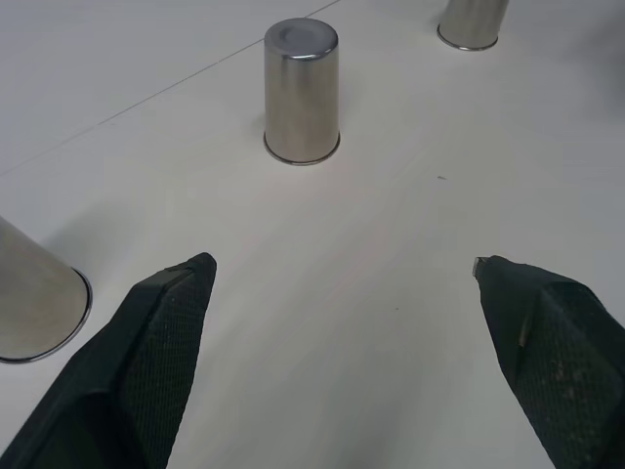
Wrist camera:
What depth does the camera see the surface at (70, 306) at?
0.212 meters
What depth does the camera see the surface at (325, 155) at?
0.284 meters
What depth does the camera see the surface at (172, 362) at?
0.073 meters
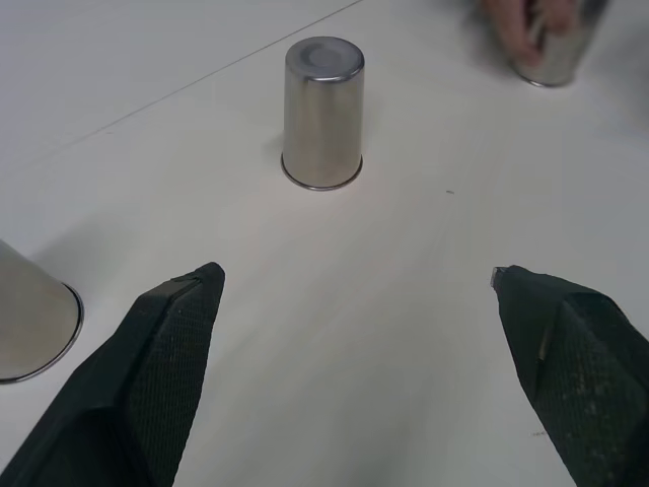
What depth does the camera see the surface at (289, 249) at?
0.250 meters
What depth does the camera see the surface at (264, 168) at?
0.288 meters
What depth does the camera see the surface at (581, 307) at?
0.070 meters
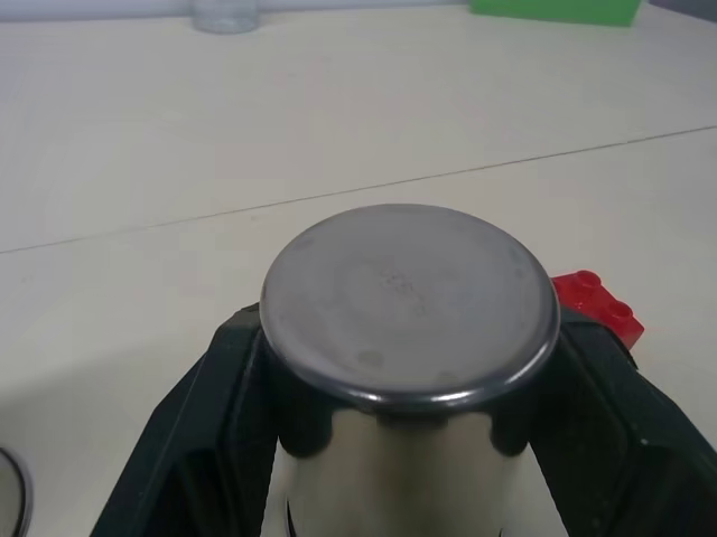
What depth does the camera see the surface at (402, 455) at?
0.063 meters
What depth does the camera see the surface at (512, 250) at?
0.077 meters
What depth does the camera see the surface at (310, 272) at?
0.074 meters
